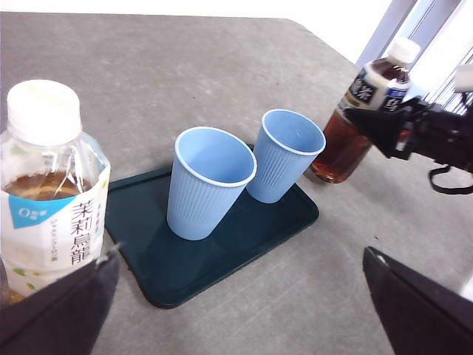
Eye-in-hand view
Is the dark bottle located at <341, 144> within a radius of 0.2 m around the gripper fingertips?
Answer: no
